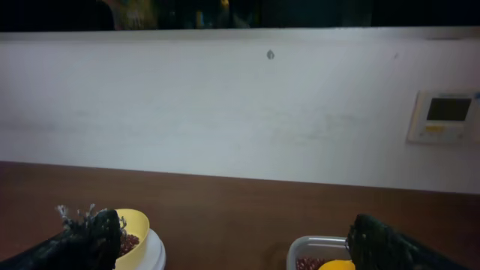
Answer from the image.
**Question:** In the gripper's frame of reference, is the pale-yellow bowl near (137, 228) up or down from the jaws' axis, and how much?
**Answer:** For the arm to point straight at the pale-yellow bowl near (137, 228), its up/down shift in the tool frame is 243 mm down.

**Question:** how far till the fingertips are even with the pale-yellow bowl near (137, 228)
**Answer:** 233 mm forward.

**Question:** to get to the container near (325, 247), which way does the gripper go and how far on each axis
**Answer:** 135 mm right, 244 mm down and 197 mm forward, gripper frame.

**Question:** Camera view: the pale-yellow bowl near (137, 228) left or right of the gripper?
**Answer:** Left.

